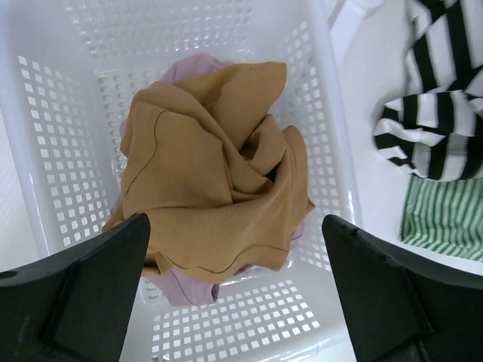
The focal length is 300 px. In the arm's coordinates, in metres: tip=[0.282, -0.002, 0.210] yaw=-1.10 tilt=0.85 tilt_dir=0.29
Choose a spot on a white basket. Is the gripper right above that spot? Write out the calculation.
White basket: at (78, 56)
Going straight down, the gripper lands at: (223, 208)
Gap right in the picture ~ -0.130 m
Gap up in the picture ~ 0.138 m
Picture right, in the arm's axes = (cos(yaw), sin(yaw)) = (cos(-1.10), sin(-1.10)) = (0.454, -0.891)
Picture up, in the arm's axes = (-sin(yaw), cos(yaw)) = (0.891, 0.454)
Move = gap right * picture right + gap up * picture up = -0.130 * (0.454, -0.891) + 0.138 * (0.891, 0.454) = (0.064, 0.178) m
Goal = tip + move = (0.282, -0.002) + (0.064, 0.178) = (0.346, 0.176) m
Distance to move = sqrt(0.064**2 + 0.178**2) = 0.189 m
Lined up (within 0.02 m)? 0.189 >= 0.02, so no
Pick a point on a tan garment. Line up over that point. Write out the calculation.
Tan garment: at (201, 143)
Going straight down, the gripper lands at: (223, 208)
Gap right in the picture ~ -0.015 m
Gap up in the picture ~ 0.046 m
Picture right, in the arm's axes = (cos(yaw), sin(yaw)) = (cos(-1.10), sin(-1.10)) = (0.454, -0.891)
Picture up, in the arm's axes = (-sin(yaw), cos(yaw)) = (0.891, 0.454)
Move = gap right * picture right + gap up * picture up = -0.015 * (0.454, -0.891) + 0.046 * (0.891, 0.454) = (0.034, 0.034) m
Goal = tip + move = (0.282, -0.002) + (0.034, 0.034) = (0.316, 0.032) m
Distance to move = sqrt(0.034**2 + 0.034**2) = 0.048 m
Already lined up (within 0.02 m)? 0.048 >= 0.02, so no
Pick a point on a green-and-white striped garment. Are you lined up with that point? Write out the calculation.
Green-and-white striped garment: at (443, 211)
Going straight down, the gripper lands at: (223, 208)
Gap right in the picture ~ 0.311 m
Gap up in the picture ~ -0.021 m
Picture right, in the arm's axes = (cos(yaw), sin(yaw)) = (cos(-1.10), sin(-1.10)) = (0.454, -0.891)
Picture up, in the arm's axes = (-sin(yaw), cos(yaw)) = (0.891, 0.454)
Move = gap right * picture right + gap up * picture up = 0.311 * (0.454, -0.891) + (-0.021) * (0.891, 0.454) = (0.122, -0.287) m
Goal = tip + move = (0.282, -0.002) + (0.122, -0.287) = (0.404, -0.289) m
Distance to move = sqrt(0.122**2 + (-0.287)**2) = 0.312 m
Lined up (within 0.02 m)? 0.312 >= 0.02, so no
